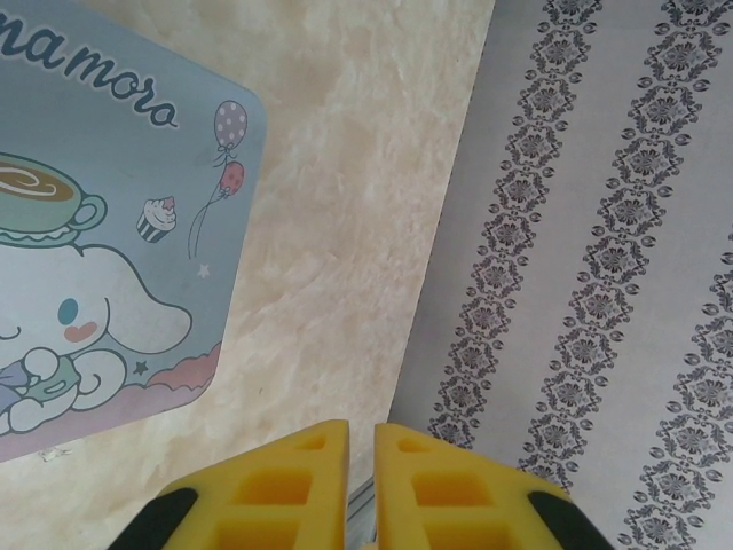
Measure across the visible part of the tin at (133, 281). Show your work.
Physical size ≈ 12.9 cm
Opposite edges: (133, 33), (133, 421)
Apparent size = 421 − 33 = 388 px
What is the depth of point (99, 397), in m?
0.15
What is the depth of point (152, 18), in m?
0.20
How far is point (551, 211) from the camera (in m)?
0.58
